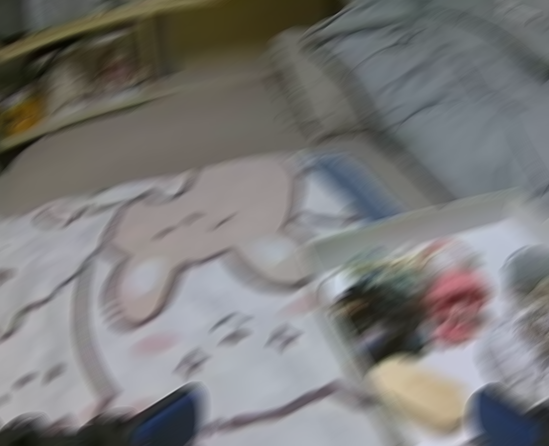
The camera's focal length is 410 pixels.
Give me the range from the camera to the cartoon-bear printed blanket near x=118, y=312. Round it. 46 centimetres
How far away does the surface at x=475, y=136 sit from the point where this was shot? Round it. 61 centimetres
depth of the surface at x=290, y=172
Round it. 68 centimetres
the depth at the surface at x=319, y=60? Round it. 92 centimetres
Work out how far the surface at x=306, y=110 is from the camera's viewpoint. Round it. 89 centimetres
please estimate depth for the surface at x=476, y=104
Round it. 67 centimetres
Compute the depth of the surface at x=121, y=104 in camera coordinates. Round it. 112 centimetres
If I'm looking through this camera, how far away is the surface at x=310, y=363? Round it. 37 centimetres
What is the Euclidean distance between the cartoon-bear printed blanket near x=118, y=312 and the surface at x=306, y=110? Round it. 62 centimetres
